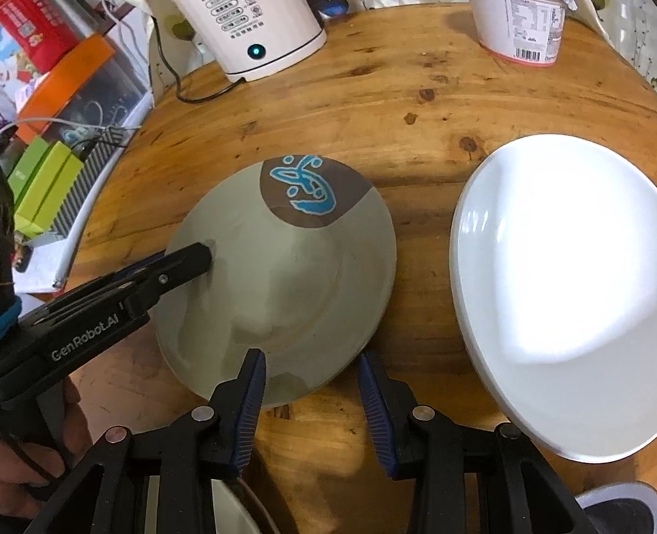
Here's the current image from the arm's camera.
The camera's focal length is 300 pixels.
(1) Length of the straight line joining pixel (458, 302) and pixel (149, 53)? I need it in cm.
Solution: 54.6
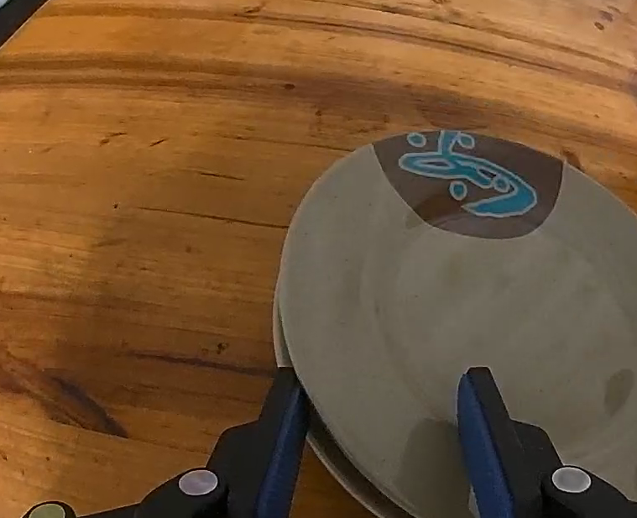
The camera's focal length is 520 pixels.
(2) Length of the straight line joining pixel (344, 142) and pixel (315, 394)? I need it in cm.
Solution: 14.0
